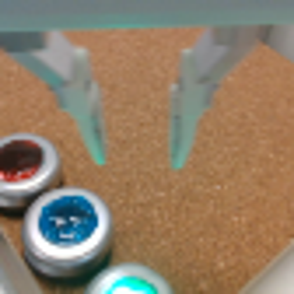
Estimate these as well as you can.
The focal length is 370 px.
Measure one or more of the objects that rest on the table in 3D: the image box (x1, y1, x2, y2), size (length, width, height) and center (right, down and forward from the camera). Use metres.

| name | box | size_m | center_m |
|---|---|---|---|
| blue silver round button | [21, 189, 112, 276] | [0.066, 0.063, 0.040] | [-0.061, 0.072, 0.293] |

